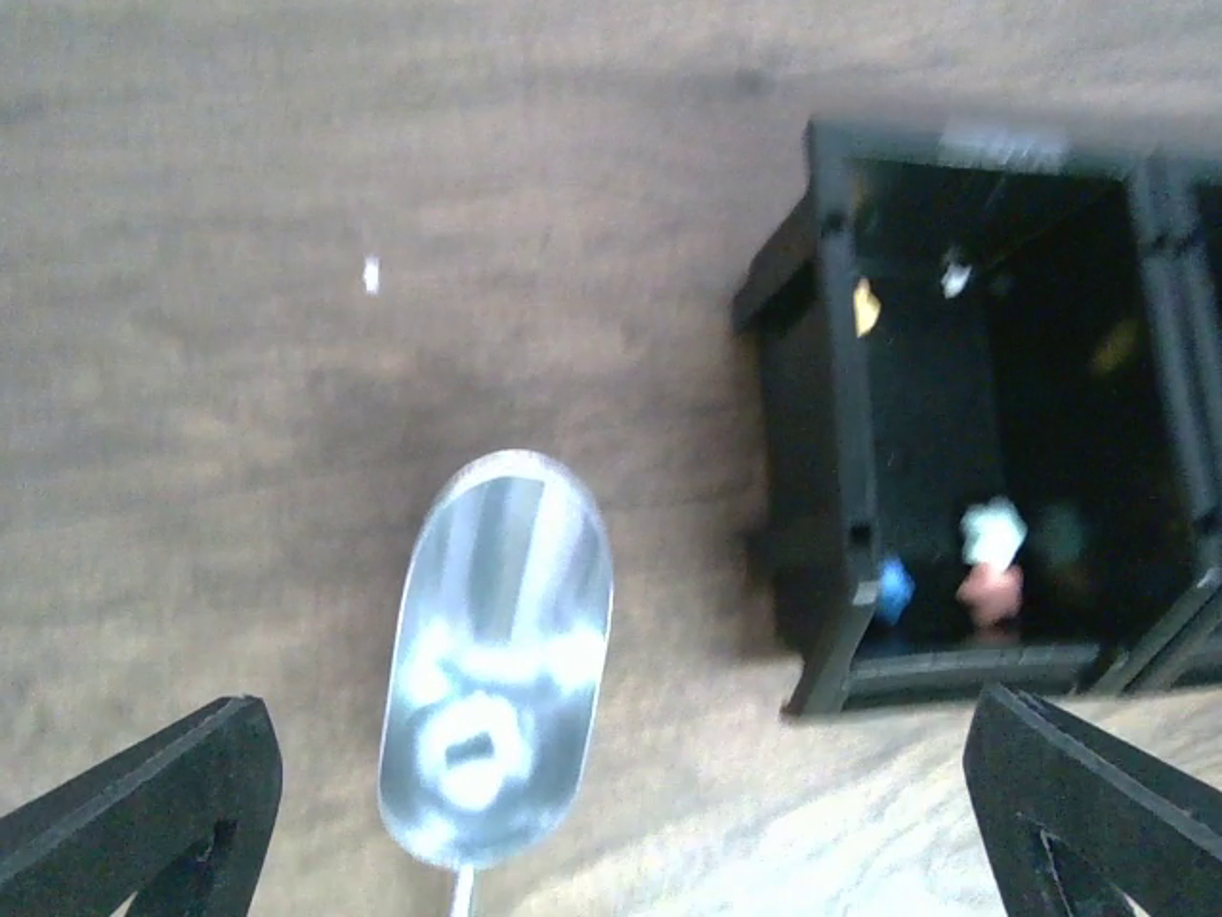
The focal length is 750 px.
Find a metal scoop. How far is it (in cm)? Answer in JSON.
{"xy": [499, 660], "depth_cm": 20.4}
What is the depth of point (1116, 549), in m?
0.246
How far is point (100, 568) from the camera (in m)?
0.234
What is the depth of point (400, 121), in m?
0.280
